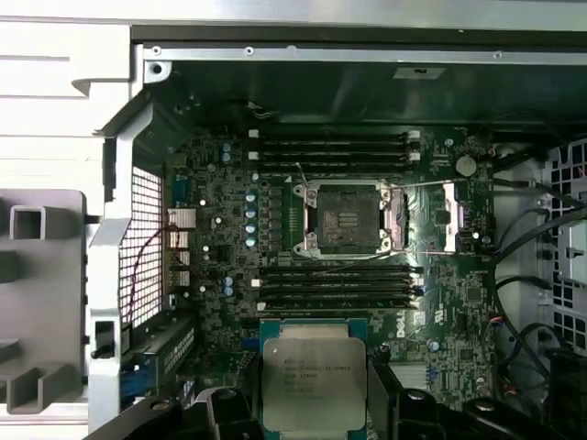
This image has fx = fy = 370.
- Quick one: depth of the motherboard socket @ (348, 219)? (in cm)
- Estimated at 34.5 cm.
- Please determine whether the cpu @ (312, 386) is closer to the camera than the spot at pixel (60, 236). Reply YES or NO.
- YES.
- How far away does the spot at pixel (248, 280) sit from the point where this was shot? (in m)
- Approximately 0.343 m.
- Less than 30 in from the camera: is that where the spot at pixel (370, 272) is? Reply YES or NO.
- YES.
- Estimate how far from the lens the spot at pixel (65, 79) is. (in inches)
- Its depth is about 14.2 in.
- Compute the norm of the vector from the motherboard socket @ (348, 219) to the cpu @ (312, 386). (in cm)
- Somewhere around 21.3 cm.
